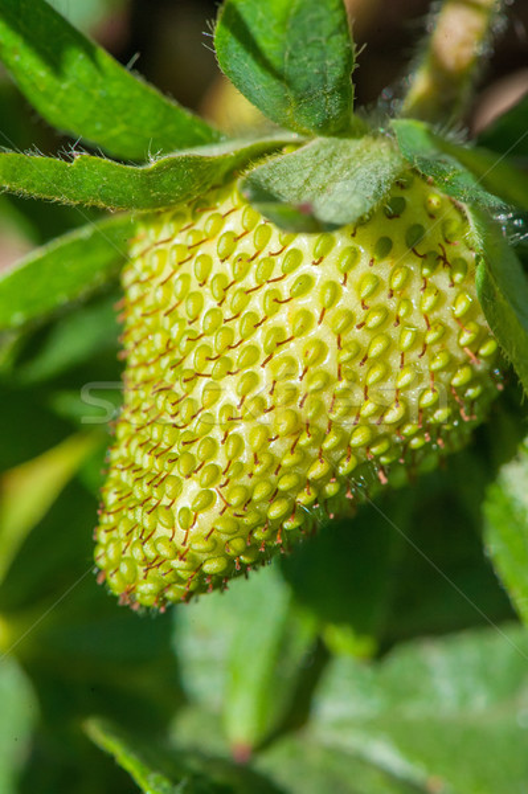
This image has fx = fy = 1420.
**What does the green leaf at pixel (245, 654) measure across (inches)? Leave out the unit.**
0.3

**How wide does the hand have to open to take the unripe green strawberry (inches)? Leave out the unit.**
0.7

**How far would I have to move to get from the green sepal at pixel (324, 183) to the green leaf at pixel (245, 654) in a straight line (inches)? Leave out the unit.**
1.4

